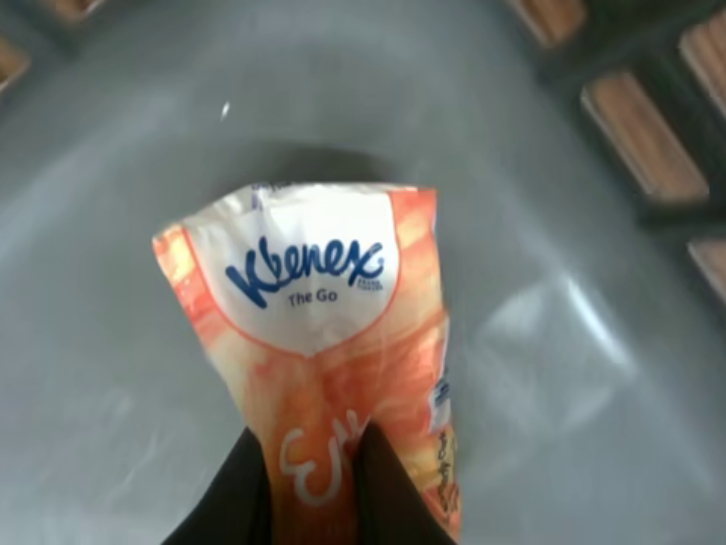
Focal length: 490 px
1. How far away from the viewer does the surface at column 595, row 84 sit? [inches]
3.6 in, roughly.
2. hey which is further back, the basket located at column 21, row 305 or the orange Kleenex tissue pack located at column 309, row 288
My answer is the basket.
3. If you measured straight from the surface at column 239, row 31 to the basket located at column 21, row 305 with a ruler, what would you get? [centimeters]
Somewhere around 7.5 cm.
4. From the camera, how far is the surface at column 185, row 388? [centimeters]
The depth is 10.6 cm.
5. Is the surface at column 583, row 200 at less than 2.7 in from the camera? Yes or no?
no
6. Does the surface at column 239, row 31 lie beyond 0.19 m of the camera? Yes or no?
no
